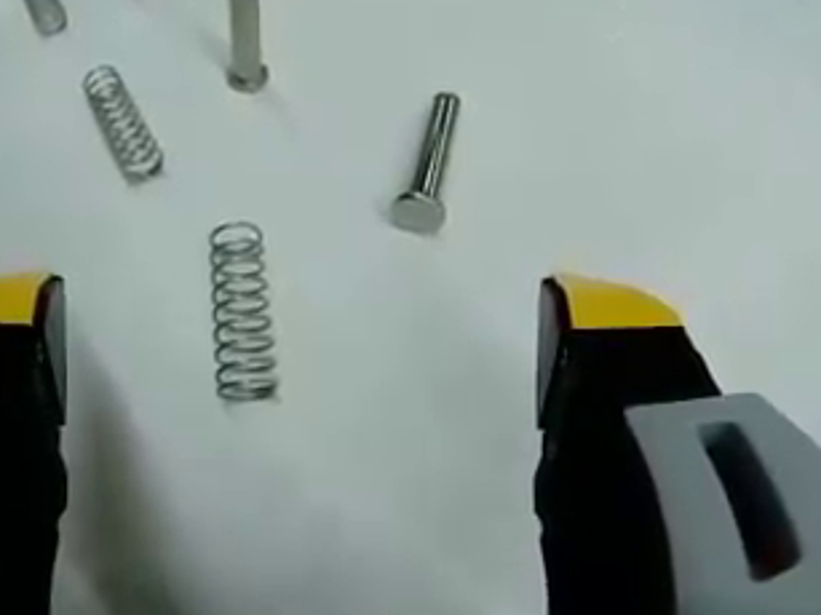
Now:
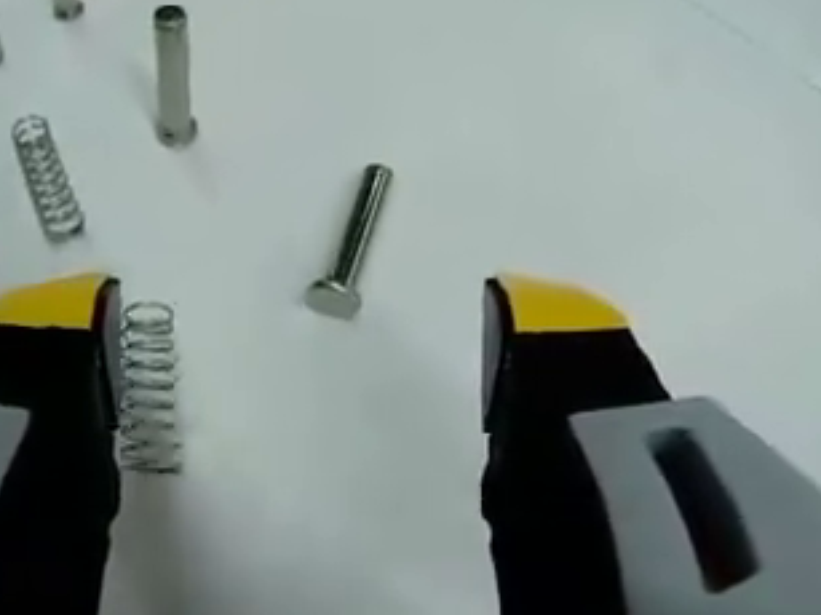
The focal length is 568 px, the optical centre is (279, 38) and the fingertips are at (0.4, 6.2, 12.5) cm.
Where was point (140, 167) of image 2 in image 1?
[214, 110]
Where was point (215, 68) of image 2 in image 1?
[279, 28]
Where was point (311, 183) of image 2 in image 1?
[383, 114]
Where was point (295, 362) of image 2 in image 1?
[385, 275]
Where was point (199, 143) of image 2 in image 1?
[270, 86]
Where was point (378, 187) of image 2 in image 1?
[447, 113]
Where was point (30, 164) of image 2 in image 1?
[103, 113]
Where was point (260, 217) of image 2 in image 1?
[337, 146]
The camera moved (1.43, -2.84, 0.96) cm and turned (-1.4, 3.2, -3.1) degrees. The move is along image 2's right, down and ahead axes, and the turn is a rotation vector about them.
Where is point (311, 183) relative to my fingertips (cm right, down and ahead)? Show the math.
In image 1: (383, 114)
Lens distortion: small
Corrected for the turn = (383, 114) rotated by (1.4, -3.2, 3.1) degrees = (346, 104)
Shift in y = 104 - 183 = -79 px
Pixels from centre = 104 - 38 = 66 px
Depth = (focal length * move down - pixels from centre * move ahead) / shift = (568 * (-2.84) - 66 * 0.96) / (-79) = (-1613.12 - 63.36) / (-79) = -1676.48 / (-79) = 21.2 cm
Right of the camera = (x - centre x) * depth / focal length = (311 - 279) * 21.2 / 568 = 1.2 cm
Down from the camera = (y - centre y) * depth / focal length = (183 - 38) * 21.2 / 568 = 5.4 cm
From the fingertips = (right, down, depth) - fingertips = (1.2, 5.4, 21.2) - (0.4, 6.2, 12.5) = (0.8, -0.8, 8.7) cm
Is that point where the fingertips would close? no
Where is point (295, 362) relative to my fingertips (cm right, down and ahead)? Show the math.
In image 1: (385, 275)
Lens distortion: too large to triangulate
Estimated depth ≈ 15.2 cm
Right of the camera ≈ 0.5 cm
Down from the camera ≈ 9.8 cm
From the fingertips = (right, down, depth) - fingertips = (0.5, 9.8, 15.2) - (0.4, 6.2, 12.5) = (0.1, 3.6, 2.7) cm
Is that point where the fingertips would close? no
